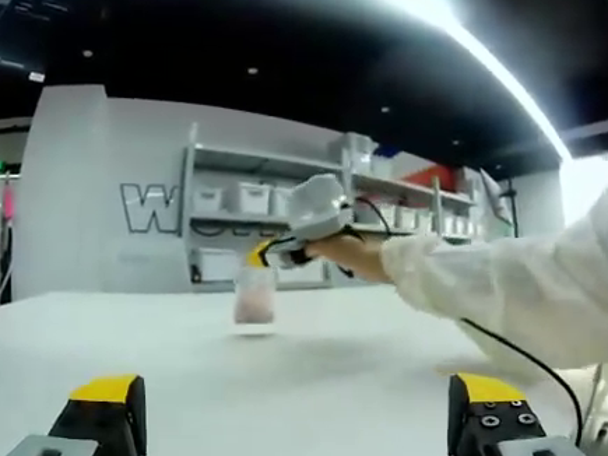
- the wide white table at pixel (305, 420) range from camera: 0.19 metres.
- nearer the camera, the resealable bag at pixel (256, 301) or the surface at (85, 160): The resealable bag at pixel (256, 301).
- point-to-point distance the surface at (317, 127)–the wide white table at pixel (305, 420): 3.66 metres.
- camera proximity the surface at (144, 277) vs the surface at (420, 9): The surface at (144, 277).
